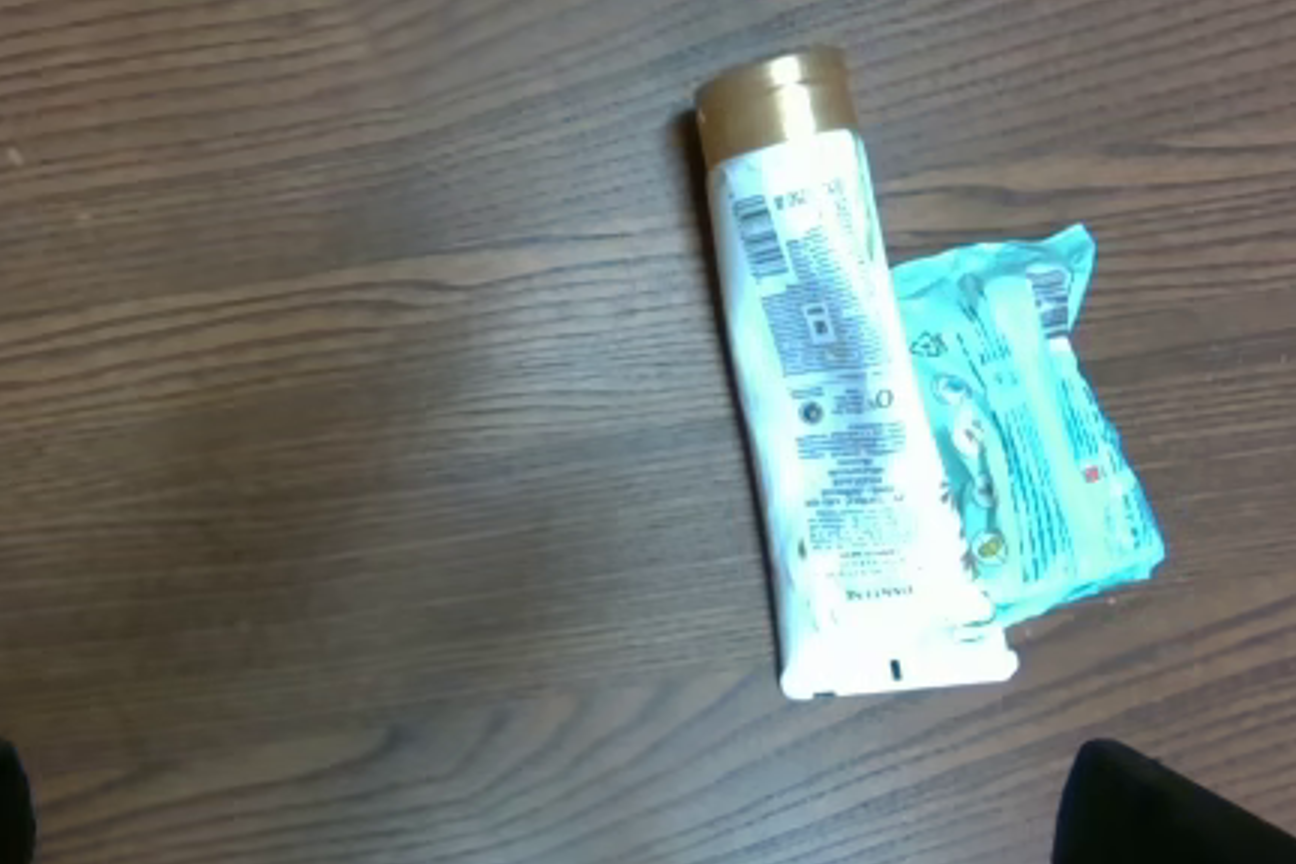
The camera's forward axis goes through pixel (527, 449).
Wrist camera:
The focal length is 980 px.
1. What is the position of the teal packet expressed in the camera frame? Axes: x right, y down, z forward. Answer in cm.
(17.0, 1.3, 31.8)
